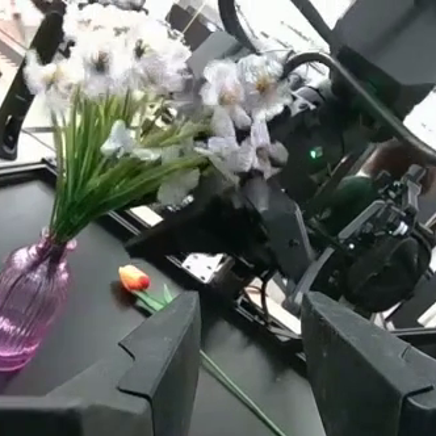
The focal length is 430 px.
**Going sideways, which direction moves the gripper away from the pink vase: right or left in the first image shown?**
Right

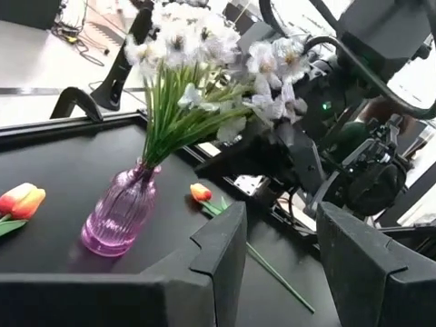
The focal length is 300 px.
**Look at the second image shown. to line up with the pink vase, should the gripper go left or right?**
Left

